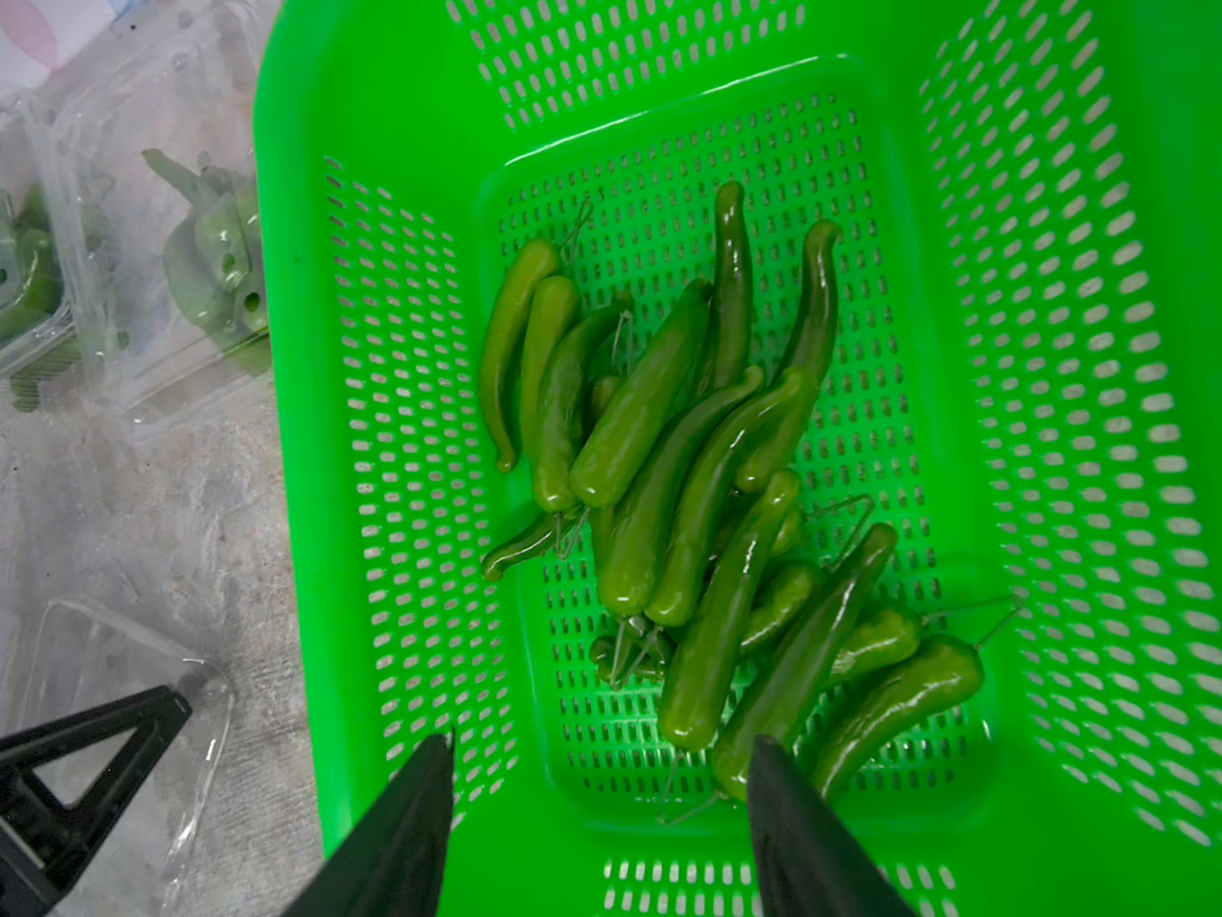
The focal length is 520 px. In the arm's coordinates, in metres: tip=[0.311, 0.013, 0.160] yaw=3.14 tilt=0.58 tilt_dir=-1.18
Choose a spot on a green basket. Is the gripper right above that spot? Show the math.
Green basket: at (1185, 241)
Where the gripper would land: (686, 631)
Offset right in the image ≈ 0.125 m
Offset up in the image ≈ 0.102 m
Image right, in the arm's axes = (cos(yaw), sin(yaw)) = (cos(3.14), sin(3.14)) = (-1.000, 0.002)
Image up, in the arm's axes = (-sin(yaw), cos(yaw)) = (-0.002, -1.000)
Move = offset right × image right + offset up × image up = 0.125 × (-1.000, 0.002) + 0.102 × (-0.002, -1.000) = (-0.125, -0.102) m
New position = tip + move = (0.311, 0.013) + (-0.125, -0.102) = (0.186, -0.089) m
Distance to move = √((-0.125)² + (-0.102)²) = 0.161 m
Lined up (within 0.02 m)? 0.161 ≥ 0.02, so no
